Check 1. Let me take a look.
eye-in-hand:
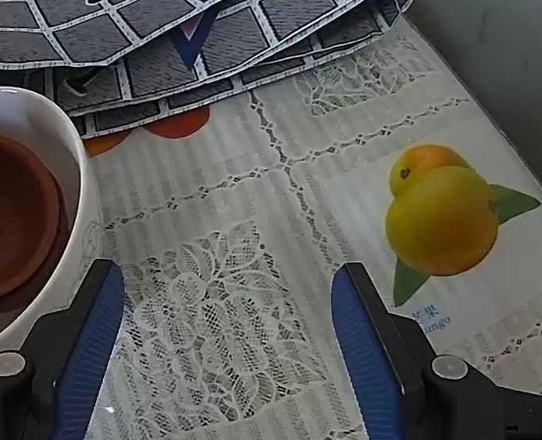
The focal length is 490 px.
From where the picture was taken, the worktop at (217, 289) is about 7.9 inches away.
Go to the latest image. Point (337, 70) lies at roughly 9.8 inches from the camera.
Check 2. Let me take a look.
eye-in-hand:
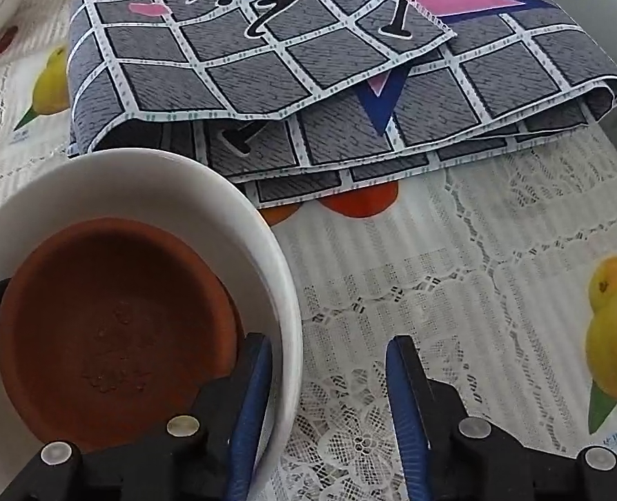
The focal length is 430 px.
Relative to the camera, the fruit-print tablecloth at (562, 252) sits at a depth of 6.4 inches.
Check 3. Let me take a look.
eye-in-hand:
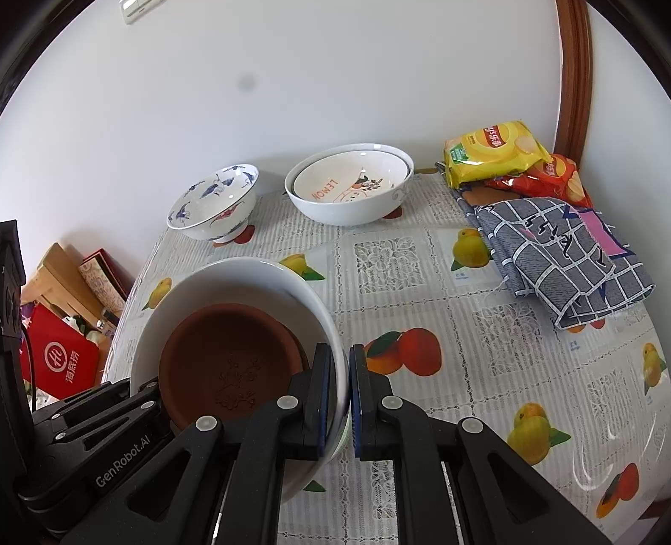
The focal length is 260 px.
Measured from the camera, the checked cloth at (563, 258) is 9.3 inches away.
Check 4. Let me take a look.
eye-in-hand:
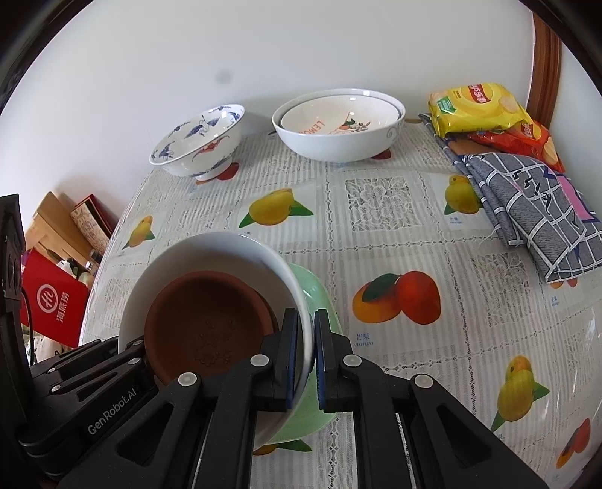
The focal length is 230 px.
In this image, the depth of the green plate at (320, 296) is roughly 6.5 inches.
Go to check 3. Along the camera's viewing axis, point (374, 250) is 13.2 inches out.
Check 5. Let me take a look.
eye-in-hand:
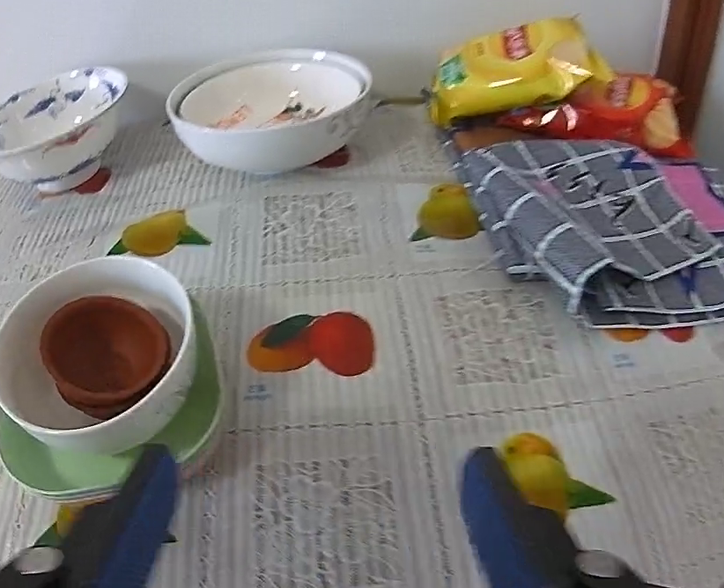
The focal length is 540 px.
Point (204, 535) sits 10.3 inches from the camera.
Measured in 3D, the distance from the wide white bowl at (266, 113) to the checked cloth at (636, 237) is 15.3 inches.
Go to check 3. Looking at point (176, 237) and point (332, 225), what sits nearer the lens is point (332, 225).
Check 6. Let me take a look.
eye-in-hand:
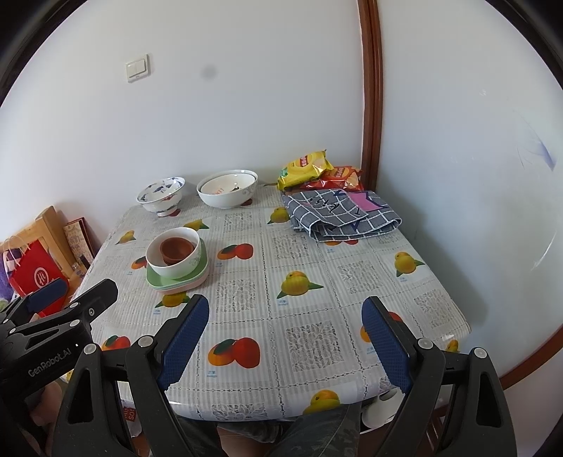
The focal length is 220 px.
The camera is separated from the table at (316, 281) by 16.1 inches.
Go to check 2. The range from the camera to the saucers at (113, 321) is 4.7 inches.
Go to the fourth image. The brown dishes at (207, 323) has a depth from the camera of 4.7 inches.
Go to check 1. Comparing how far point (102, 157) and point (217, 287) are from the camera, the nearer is point (217, 287).
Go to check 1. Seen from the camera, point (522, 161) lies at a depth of 8.8 inches.
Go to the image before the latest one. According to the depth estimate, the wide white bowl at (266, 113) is 21.9 inches from the camera.
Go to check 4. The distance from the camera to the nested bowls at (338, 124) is 14.0 inches.
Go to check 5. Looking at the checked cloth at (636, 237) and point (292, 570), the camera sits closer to point (292, 570).
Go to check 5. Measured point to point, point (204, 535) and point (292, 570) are 2.1 inches apart.
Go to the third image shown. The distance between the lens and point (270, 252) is 15.2 inches.
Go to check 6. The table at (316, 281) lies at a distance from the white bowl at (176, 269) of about 10.5 inches.
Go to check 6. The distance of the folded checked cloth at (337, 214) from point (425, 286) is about 10.9 inches.
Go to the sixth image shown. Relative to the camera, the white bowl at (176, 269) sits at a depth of 14.1 inches.
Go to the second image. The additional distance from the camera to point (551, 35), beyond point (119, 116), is 1.3 inches.
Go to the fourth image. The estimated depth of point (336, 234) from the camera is 9.7 inches.
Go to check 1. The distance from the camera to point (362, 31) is 9.3 inches.
